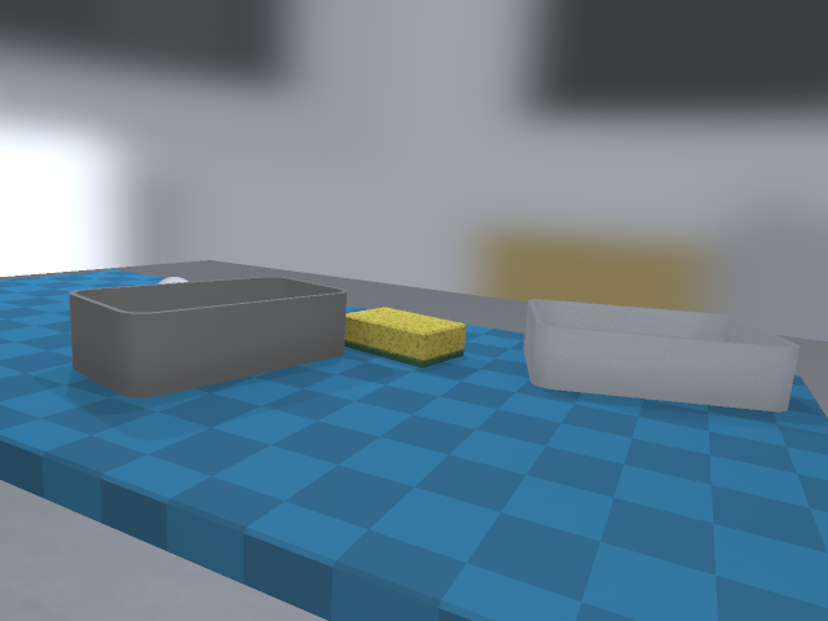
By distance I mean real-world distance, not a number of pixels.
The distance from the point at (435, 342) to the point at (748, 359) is 27 cm.
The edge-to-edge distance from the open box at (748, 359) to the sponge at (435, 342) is 6 cm.
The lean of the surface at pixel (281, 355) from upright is 0 degrees.
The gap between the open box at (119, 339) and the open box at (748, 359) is 18 cm.
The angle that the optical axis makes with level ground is 11 degrees.
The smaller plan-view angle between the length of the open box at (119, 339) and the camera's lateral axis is 50 degrees.
